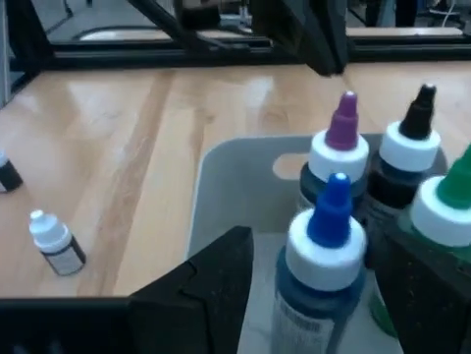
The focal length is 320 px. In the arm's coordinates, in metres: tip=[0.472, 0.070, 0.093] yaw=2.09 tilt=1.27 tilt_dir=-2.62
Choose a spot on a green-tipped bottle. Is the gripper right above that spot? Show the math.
Green-tipped bottle: pixel (447, 217)
Going straight down, the gripper lands at: (313, 233)
Gap right in the picture ≈ 0.052 m
Gap up in the picture ≈ 0.011 m
Picture right, in the arm's axes = (cos(yaw), sin(yaw)) = (cos(2.09), sin(2.09)) = (-0.496, 0.868)
Picture up, in the arm's axes = (-sin(yaw), cos(yaw)) = (-0.868, -0.496)
Move = gap right · picture right + gap up · picture up = 0.052 · (-0.496, 0.868) + 0.011 · (-0.868, -0.496) = (-0.035, 0.040) m
Target = tip + move = (0.472, 0.070) + (-0.035, 0.040) = (0.437, 0.110) m
Distance to move = √((-0.035)² + 0.040²) = 0.053 m
Lined up (within 0.02 m)? 0.053 ≥ 0.02, so no
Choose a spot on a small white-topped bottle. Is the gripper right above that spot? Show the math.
Small white-topped bottle: pixel (55, 240)
Going straight down, the gripper lands at: (313, 233)
Gap right in the picture ≈ -0.145 m
Gap up in the picture ≈ 0.051 m, after correcting for the viewing angle (in raw pixels, the point is below the landing spot)
Picture right, in the arm's axes = (cos(yaw), sin(yaw)) = (cos(2.09), sin(2.09)) = (-0.496, 0.868)
Picture up, in the arm's axes = (-sin(yaw), cos(yaw)) = (-0.868, -0.496)
Move = gap right · picture right + gap up · picture up = -0.145 · (-0.496, 0.868) + 0.051 · (-0.868, -0.496) = (0.028, -0.151) m
Target = tip + move = (0.472, 0.070) + (0.028, -0.151) = (0.500, -0.081) m
Distance to move = √(0.028² + (-0.151)²) = 0.154 m
Lined up (within 0.02 m)? 0.154 ≥ 0.02, so no
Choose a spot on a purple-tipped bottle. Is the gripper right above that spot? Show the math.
Purple-tipped bottle: pixel (340, 150)
Going straight down, the gripper lands at: (313, 233)
Gap right in the picture ≈ 0.016 m
Gap up in the picture ≈ 0.047 m
Picture right, in the arm's axes = (cos(yaw), sin(yaw)) = (cos(2.09), sin(2.09)) = (-0.496, 0.868)
Picture up, in the arm's axes = (-sin(yaw), cos(yaw)) = (-0.868, -0.496)
Move = gap right · picture right + gap up · picture up = 0.016 · (-0.496, 0.868) + 0.047 · (-0.868, -0.496) = (-0.049, -0.009) m
Target = tip + move = (0.472, 0.070) + (-0.049, -0.009) = (0.423, 0.061) m
Distance to move = √((-0.049)² + (-0.009)²) = 0.050 m
Lined up (within 0.02 m)? 0.050 ≥ 0.02, so no
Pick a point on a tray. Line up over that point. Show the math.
Tray: pixel (244, 197)
Going straight down, the gripper lands at: (313, 233)
Gap right in the picture ≈ -0.033 m
Gap up in the picture ≈ 0.071 m
Picture right, in the arm's axes = (cos(yaw), sin(yaw)) = (cos(2.09), sin(2.09)) = (-0.496, 0.868)
Picture up, in the arm's axes = (-sin(yaw), cos(yaw)) = (-0.868, -0.496)
Move = gap right · picture right + gap up · picture up = -0.033 · (-0.496, 0.868) + 0.071 · (-0.868, -0.496) = (-0.045, -0.064) m
Target = tip + move = (0.472, 0.070) + (-0.045, -0.064) = (0.427, 0.006) m
Distance to move = √((-0.045)² + (-0.064)²) = 0.078 m
Lined up before the move (within 0.02 m)? 0.078 ≥ 0.02, so no
